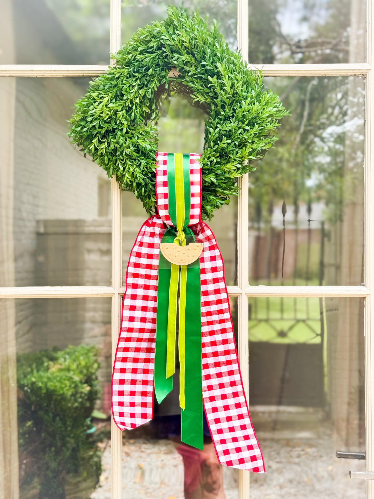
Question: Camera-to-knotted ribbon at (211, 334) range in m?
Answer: 1.056 m

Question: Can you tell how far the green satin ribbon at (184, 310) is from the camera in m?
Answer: 1.040 m

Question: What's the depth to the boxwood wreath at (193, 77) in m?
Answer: 1.061 m

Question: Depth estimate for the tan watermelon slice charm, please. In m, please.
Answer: 1.018 m

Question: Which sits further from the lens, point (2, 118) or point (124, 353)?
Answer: point (2, 118)

